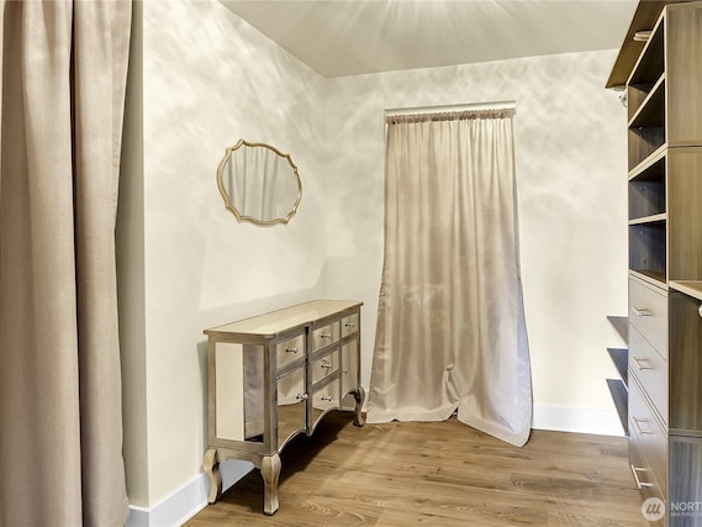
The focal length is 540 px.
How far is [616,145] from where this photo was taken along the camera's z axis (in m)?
3.36

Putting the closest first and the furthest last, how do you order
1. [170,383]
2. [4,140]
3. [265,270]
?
1. [4,140]
2. [170,383]
3. [265,270]

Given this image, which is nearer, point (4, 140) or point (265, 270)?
point (4, 140)

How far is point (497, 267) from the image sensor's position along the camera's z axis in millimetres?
3565

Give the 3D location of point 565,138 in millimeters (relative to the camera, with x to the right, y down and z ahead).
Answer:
(1398, -811, 3468)

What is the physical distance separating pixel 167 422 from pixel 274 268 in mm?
1174

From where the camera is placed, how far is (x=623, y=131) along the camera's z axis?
3.35 m

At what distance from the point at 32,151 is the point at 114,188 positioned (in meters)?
0.34

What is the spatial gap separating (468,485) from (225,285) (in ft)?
5.32

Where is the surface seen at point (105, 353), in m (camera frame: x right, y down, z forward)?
(-0.93, 0.34, 2.05)

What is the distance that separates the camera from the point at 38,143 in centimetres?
184

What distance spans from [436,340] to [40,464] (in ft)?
8.22

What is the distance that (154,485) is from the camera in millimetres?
2304

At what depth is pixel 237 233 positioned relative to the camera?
2892 mm

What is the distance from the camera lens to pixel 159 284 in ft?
7.67

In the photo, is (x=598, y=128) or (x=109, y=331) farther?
(x=598, y=128)

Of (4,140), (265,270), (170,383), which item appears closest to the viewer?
(4,140)

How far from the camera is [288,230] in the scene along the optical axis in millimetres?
3451

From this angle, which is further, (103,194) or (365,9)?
(365,9)

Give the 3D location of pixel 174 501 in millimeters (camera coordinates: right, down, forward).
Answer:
(-782, 1056, 2395)

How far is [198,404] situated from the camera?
2.57m

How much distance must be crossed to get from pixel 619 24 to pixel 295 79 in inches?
77.0

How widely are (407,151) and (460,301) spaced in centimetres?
112
